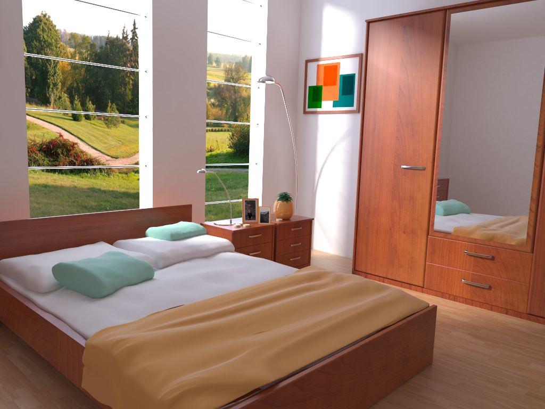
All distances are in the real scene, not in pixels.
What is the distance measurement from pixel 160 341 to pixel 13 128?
1921mm

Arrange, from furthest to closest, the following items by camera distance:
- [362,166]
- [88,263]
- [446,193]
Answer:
[362,166] > [446,193] > [88,263]

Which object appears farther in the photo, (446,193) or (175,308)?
(446,193)

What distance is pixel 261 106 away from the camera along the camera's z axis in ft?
14.5

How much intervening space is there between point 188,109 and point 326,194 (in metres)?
1.57

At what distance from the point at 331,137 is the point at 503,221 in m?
1.87

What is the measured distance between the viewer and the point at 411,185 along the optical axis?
11.3ft

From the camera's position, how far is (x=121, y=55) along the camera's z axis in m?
5.41

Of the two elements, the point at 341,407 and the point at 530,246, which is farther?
the point at 530,246

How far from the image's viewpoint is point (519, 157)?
291cm

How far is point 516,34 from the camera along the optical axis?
287cm

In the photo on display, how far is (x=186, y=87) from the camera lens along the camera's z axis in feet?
12.3

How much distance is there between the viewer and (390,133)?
3518mm

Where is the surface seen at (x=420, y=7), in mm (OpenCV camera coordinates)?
(1177, -1567, 3762)

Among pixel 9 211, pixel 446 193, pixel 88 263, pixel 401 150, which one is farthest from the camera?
pixel 401 150

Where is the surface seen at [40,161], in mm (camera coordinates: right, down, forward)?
(-2456, -454, 5001)

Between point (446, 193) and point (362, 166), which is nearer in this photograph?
point (446, 193)

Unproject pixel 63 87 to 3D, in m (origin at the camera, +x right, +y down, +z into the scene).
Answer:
(-2.25, -1.26, 5.07)

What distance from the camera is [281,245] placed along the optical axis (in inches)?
147

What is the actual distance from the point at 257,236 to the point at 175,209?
25.2 inches

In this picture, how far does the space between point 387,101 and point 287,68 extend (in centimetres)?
137

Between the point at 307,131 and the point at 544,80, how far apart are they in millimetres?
2247

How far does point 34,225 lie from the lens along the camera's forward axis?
278 cm
